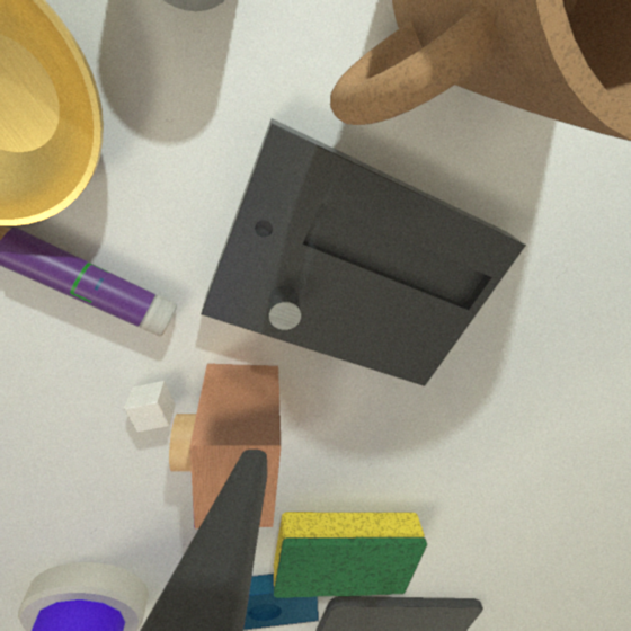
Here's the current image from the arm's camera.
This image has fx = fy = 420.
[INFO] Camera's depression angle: 59 degrees
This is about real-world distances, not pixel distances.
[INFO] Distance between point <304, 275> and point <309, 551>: 209 mm
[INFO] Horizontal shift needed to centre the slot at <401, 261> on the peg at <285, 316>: 58 mm
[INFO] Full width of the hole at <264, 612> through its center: 28 mm
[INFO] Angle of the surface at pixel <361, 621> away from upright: 90 degrees
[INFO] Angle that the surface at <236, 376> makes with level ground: 90 degrees
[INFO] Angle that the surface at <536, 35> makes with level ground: 88 degrees
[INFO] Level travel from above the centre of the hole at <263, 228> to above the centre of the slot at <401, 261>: 65 mm
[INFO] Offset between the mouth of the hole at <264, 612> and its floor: 5 mm
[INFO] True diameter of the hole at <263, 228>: 8 mm
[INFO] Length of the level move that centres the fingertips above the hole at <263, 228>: 54 mm
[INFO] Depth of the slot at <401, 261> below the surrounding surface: 6 mm
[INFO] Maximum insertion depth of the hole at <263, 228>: 3 mm
